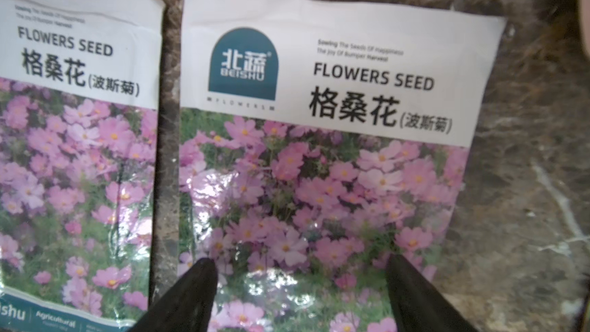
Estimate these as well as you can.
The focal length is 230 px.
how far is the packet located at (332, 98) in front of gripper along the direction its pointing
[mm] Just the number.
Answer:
22
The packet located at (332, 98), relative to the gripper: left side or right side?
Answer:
right
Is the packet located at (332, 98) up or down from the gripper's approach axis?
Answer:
up
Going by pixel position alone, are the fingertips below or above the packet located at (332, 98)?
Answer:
below
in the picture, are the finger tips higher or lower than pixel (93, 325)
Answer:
higher
